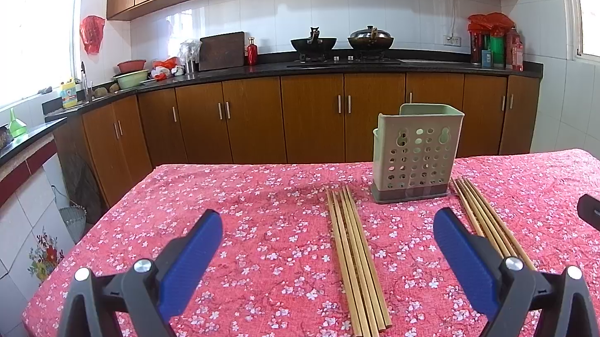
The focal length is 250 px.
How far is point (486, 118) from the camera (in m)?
1.553
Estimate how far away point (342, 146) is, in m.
1.629
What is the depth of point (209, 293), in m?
0.217
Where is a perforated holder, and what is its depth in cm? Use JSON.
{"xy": [414, 152], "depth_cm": 36.0}
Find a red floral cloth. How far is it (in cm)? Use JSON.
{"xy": [265, 323], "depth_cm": 19.0}
